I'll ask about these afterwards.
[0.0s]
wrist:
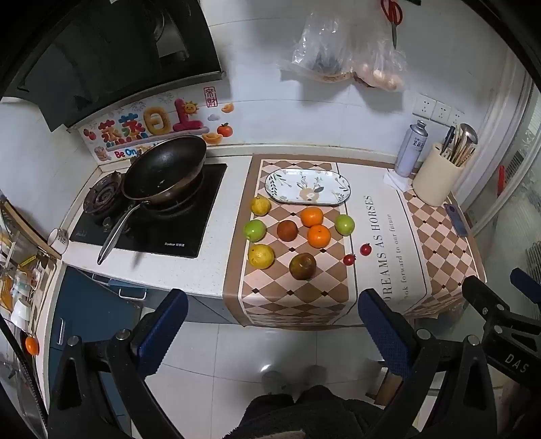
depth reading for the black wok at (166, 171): 0.67 metres
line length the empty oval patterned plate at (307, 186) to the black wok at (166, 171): 0.51 metres
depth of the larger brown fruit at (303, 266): 0.47 metres
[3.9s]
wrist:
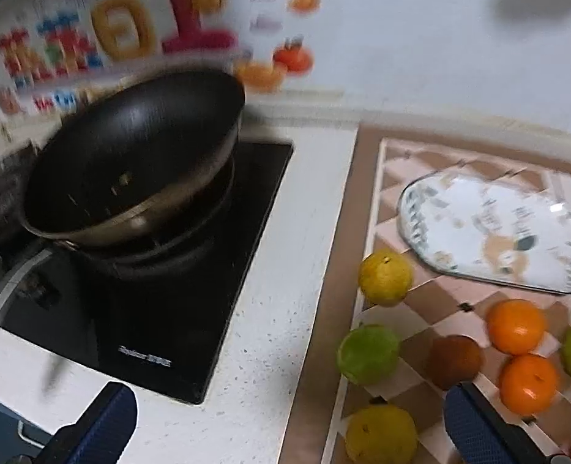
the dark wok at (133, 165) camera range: 0.51 metres
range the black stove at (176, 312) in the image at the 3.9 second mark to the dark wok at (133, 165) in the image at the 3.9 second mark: 0.23 metres
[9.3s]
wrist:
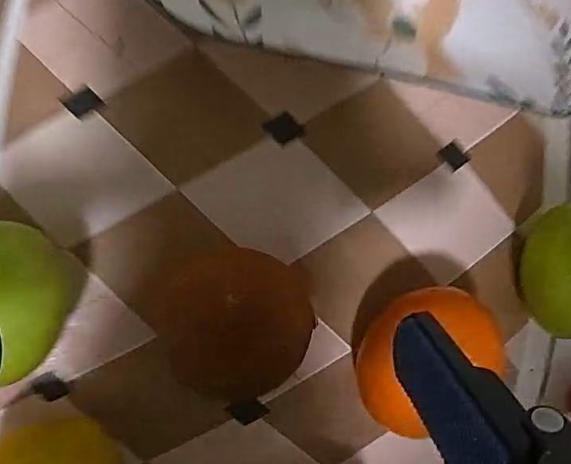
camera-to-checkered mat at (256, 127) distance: 0.20 metres
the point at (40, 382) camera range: 0.18 metres
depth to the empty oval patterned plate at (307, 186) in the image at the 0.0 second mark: 0.68 metres
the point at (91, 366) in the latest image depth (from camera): 0.19 metres
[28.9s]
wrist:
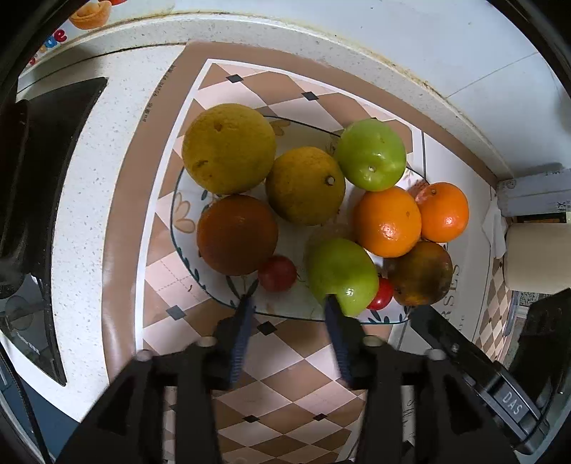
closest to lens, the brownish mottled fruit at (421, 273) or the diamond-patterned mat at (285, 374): the brownish mottled fruit
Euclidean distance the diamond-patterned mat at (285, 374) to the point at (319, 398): 0.06 metres
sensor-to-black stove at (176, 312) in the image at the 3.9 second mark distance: 0.42 metres
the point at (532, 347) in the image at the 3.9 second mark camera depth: 0.31 metres
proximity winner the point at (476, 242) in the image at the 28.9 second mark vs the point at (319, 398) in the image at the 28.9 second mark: the point at (319, 398) in the image at the 28.9 second mark
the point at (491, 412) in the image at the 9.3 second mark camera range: 0.08 metres
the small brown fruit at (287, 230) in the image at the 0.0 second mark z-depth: 0.54 metres
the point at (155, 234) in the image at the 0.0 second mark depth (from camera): 0.60 metres
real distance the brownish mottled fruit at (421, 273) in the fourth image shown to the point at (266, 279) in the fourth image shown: 0.13 metres
